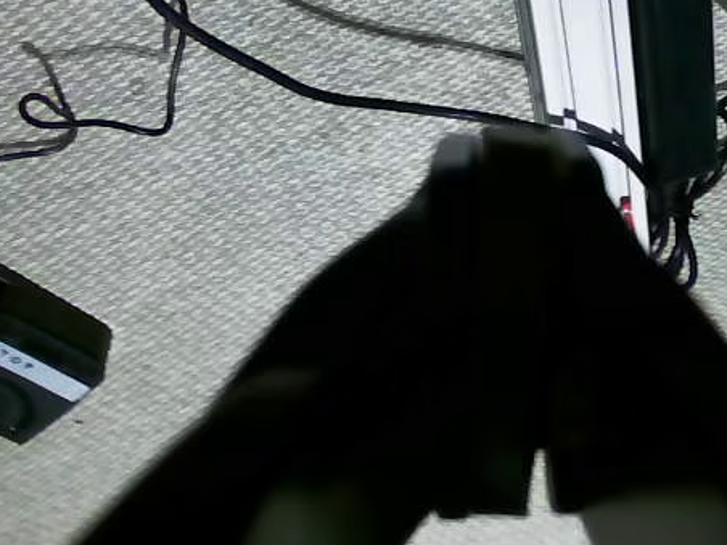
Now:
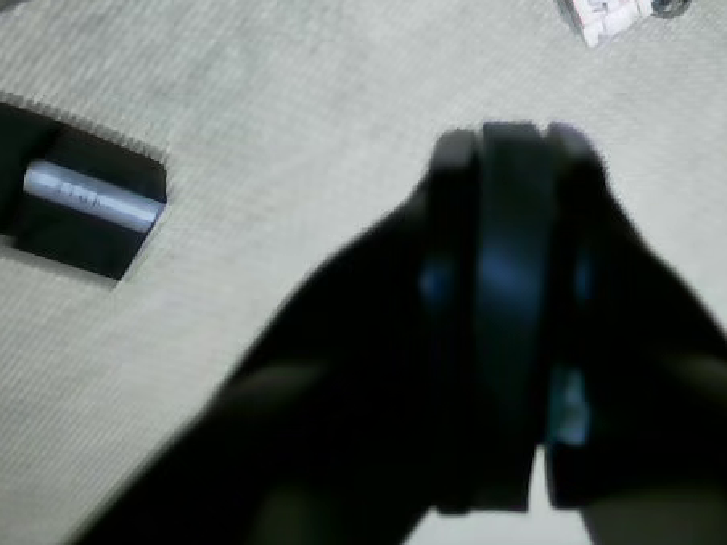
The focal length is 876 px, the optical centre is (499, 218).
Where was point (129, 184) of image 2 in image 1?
[71, 348]
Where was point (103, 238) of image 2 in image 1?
[23, 400]
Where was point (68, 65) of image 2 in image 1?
[39, 221]
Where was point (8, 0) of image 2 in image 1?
out of view
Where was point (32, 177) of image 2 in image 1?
out of view
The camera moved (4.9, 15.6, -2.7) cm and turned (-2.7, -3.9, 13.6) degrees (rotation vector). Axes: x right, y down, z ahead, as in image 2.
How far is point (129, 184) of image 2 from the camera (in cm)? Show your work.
Same point in image 1: (71, 348)
Lens distortion: small
Corrected for the turn = (71, 348) rotated by (2.7, 3.9, -13.6) degrees = (181, 390)
Shift in y = 390 - 184 = 206 px
Pixels from centre = 390 - 218 = 172 px
Depth = (focal length * move down - pixels from centre * move ahead) / shift = (876 * 15.6 - 172 * (-2.7)) / 206 = (13665.6 - (-464.4)) / 206 = 14130 / 206 = 68.6 cm
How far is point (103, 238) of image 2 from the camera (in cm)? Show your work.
Same point in image 1: (23, 400)
Lens distortion: small
Corrected for the turn = (23, 400) rotated by (2.7, 3.9, -13.6) degrees = (150, 448)
Shift in y = 448 - 238 = 210 px
Pixels from centre = 448 - 218 = 230 px
Depth = (focal length * move down - pixels from centre * move ahead) / shift = (876 * 15.6 - 230 * (-2.7)) / 210 = (13665.6 - (-621)) / 210 = 14286.6 / 210 = 68.0 cm
